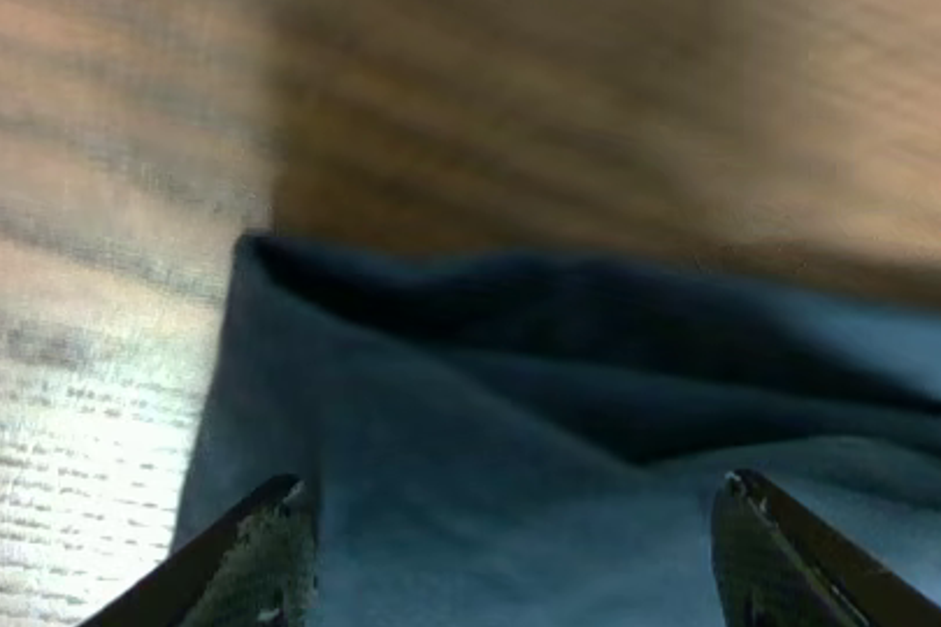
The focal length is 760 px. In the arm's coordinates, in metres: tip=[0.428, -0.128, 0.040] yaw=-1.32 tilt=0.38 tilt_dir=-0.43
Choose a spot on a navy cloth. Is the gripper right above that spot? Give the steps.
Navy cloth: pixel (514, 400)
Going straight down, the gripper lands at: (451, 389)
Error right in the image ≈ 0.013 m
Error up in the image ≈ -0.003 m
Image right, in the arm's axes = (cos(yaw), sin(yaw)) = (cos(-1.32), sin(-1.32)) = (0.248, -0.969)
Image up, in the arm's axes = (-sin(yaw), cos(yaw)) = (0.969, 0.248)
Move = error right · image right + error up · image up = 0.013 · (0.248, -0.969) + (-0.003) · (0.969, 0.248) = (0.000, -0.013) m
New position = tip + move = (0.428, -0.128) + (0.000, -0.013) = (0.428, -0.141) m
Length of the move = √(0.000² + (-0.013)²) = 0.013 m
Lined up (within 0.02 m)? 0.013 < 0.02, so yes
